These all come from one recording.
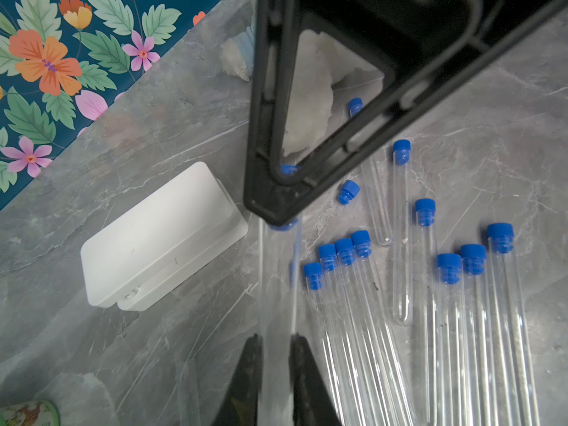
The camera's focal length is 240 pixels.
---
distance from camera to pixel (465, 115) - 24.4 cm.
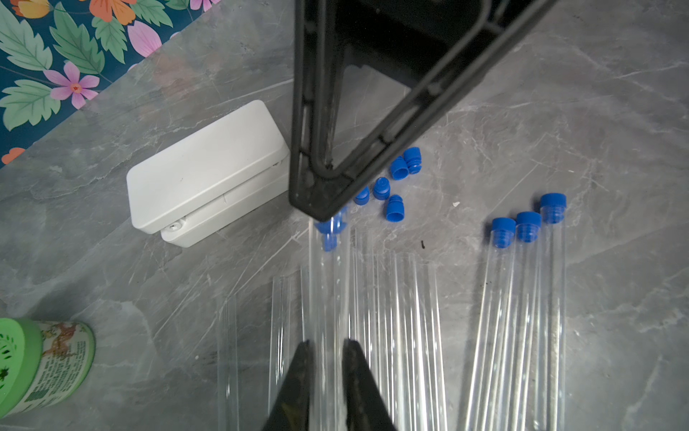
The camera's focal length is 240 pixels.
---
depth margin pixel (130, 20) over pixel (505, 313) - 18.7 cm.
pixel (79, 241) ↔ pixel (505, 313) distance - 42.5 cm.
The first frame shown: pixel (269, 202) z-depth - 8.0 cm.
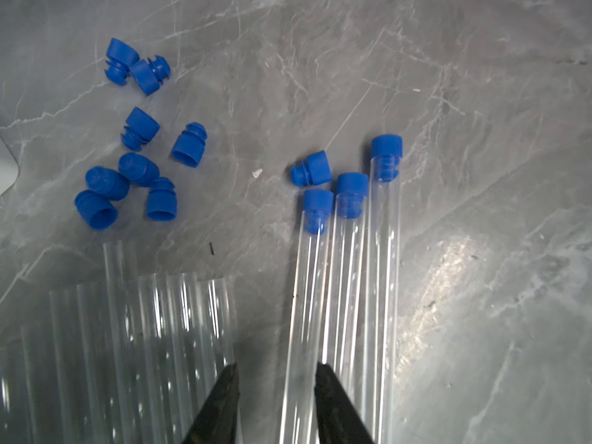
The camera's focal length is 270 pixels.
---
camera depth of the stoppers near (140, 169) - 14.4 cm.
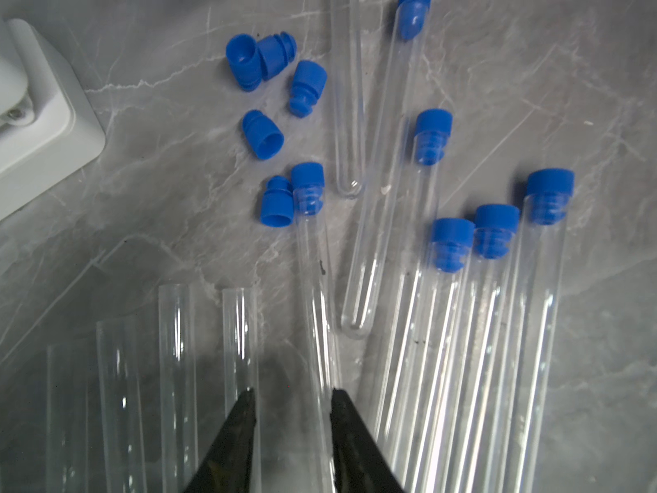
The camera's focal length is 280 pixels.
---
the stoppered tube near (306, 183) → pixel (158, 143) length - 8.5 cm.
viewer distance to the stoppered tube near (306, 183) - 12.4 cm.
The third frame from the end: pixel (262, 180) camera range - 22.5 cm.
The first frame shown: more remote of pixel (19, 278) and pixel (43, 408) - Pixel (19, 278).
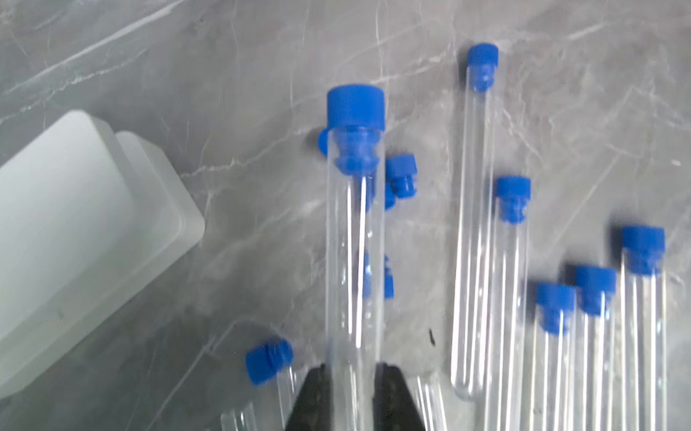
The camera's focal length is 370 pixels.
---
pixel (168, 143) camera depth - 22.0 cm.
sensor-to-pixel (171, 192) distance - 19.4 cm.
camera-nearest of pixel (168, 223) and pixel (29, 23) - Pixel (168, 223).
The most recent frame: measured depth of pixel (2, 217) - 16.9 cm.
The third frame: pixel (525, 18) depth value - 16.2 cm.
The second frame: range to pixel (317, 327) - 19.6 cm.
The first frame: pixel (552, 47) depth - 25.3 cm.
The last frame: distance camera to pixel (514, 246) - 17.8 cm.
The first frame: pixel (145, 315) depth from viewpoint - 23.6 cm.
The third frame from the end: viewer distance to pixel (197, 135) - 15.4 cm.
